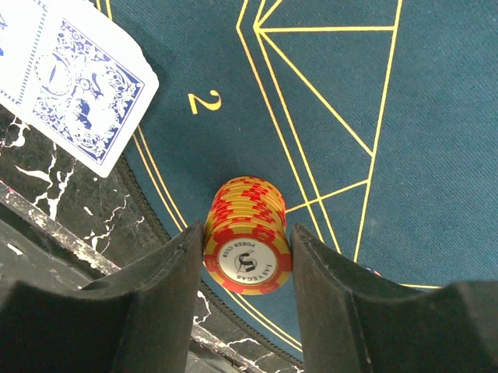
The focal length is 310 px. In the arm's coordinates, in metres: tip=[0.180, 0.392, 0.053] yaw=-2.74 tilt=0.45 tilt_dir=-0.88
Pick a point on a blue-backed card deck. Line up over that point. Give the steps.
Blue-backed card deck: at (78, 81)
Spot straight below the gripper: (246, 230)
Gap right in the picture ≈ -0.078 m
Gap up in the picture ≈ 0.067 m
Picture right, in the arm's axes = (cos(yaw), sin(yaw)) = (cos(-2.74), sin(-2.74)) = (-0.920, -0.391)
Picture up, in the arm's axes = (-sin(yaw), cos(yaw)) = (0.391, -0.920)
Move = gap right × picture right + gap up × picture up = -0.078 × (-0.920, -0.391) + 0.067 × (0.391, -0.920) = (0.098, -0.031) m
Goal = tip + move = (0.180, 0.392) + (0.098, -0.031) = (0.278, 0.361) m
Length of the move = √(0.098² + (-0.031)²) = 0.103 m
Lined up before moving (within 0.02 m)? 0.103 ≥ 0.02, so no
